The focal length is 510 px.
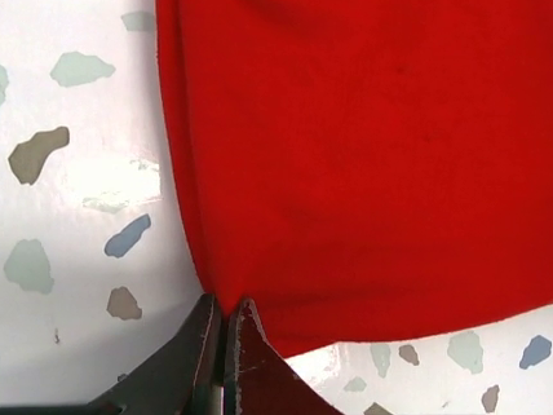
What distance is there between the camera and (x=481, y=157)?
0.193 meters

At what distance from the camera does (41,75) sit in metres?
0.139

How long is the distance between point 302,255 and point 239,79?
0.058m

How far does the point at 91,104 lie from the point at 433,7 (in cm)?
12.9

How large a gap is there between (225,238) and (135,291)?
0.031m

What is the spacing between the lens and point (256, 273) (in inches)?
5.85

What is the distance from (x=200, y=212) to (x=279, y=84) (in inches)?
1.94

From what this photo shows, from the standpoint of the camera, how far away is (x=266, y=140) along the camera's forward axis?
15.7 centimetres

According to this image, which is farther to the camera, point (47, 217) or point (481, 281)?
point (481, 281)

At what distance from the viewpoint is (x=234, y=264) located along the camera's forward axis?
0.480ft

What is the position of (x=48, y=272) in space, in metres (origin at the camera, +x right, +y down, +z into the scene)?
(-0.063, 0.018, 0.135)

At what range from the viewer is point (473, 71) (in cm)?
19.7

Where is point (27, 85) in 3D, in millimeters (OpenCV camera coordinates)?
(-69, -34, 137)

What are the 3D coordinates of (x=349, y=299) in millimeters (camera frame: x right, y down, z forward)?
(24, 30, 164)

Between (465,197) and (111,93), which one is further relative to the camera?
(465,197)

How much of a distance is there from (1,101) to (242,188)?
0.231 ft

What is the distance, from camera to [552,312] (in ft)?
0.703

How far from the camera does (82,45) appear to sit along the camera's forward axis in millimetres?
144

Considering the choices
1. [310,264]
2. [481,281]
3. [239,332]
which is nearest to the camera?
[239,332]

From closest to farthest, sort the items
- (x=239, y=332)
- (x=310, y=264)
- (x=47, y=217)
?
(x=239, y=332) → (x=47, y=217) → (x=310, y=264)

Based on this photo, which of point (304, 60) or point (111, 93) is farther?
point (304, 60)

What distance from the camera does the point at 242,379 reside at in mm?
84

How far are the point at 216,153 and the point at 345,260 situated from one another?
5.3 cm
